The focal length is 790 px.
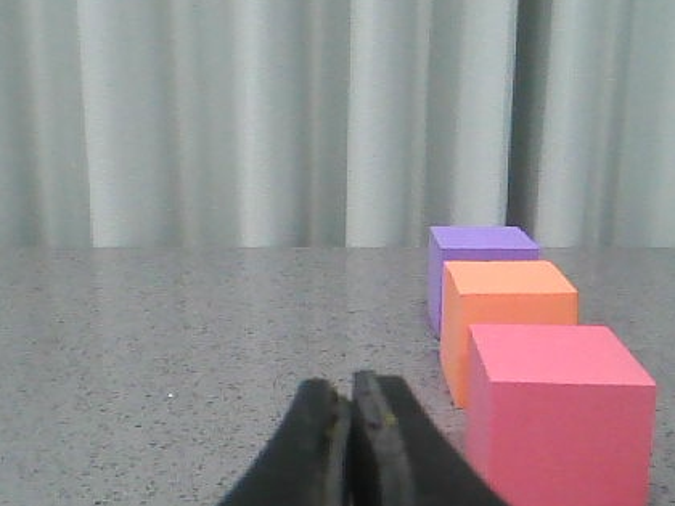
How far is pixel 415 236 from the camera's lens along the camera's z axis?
29.14 inches

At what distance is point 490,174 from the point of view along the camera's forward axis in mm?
707

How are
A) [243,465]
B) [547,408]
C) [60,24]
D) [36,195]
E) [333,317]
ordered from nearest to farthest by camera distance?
[547,408]
[243,465]
[333,317]
[60,24]
[36,195]

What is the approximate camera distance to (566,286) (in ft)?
1.296

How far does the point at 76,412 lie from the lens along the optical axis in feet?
1.303

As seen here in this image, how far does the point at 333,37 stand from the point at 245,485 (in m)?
0.652

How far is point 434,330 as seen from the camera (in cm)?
50.4

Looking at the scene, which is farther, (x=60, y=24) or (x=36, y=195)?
(x=36, y=195)

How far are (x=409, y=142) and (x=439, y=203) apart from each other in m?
0.066

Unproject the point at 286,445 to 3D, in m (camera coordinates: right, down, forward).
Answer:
(-0.006, 0.024, 0.097)

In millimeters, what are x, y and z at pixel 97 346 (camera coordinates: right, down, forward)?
(-146, 57, 483)

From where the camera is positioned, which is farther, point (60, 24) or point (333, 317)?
point (60, 24)

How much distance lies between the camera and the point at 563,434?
28.9 cm

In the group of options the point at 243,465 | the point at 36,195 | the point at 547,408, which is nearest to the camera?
the point at 547,408

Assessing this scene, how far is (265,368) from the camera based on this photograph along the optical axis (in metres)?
0.448

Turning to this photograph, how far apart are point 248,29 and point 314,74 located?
0.073 metres

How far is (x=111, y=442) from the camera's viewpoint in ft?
1.201

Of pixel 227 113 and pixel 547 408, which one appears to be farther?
pixel 227 113

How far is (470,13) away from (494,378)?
472mm

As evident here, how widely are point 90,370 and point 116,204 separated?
29.4 cm

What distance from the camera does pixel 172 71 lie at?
0.717m

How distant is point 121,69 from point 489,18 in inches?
12.68

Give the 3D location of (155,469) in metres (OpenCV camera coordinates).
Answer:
(-0.079, 0.094, 0.343)
